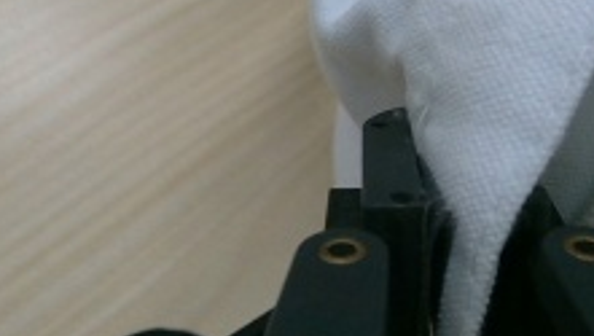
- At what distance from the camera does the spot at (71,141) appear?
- 0.200 metres
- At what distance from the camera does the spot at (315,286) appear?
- 0.065 metres
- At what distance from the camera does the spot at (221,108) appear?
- 0.199 metres
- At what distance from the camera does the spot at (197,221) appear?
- 0.177 metres
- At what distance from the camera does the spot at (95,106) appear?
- 0.207 metres
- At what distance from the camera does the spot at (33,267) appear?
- 0.177 metres
